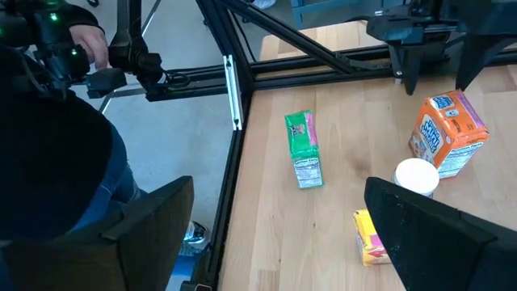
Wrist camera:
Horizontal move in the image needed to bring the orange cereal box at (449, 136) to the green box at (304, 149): left.
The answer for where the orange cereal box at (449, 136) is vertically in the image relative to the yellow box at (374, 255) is up.
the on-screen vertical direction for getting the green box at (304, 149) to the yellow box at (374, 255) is down
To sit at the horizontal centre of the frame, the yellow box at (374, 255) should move left.
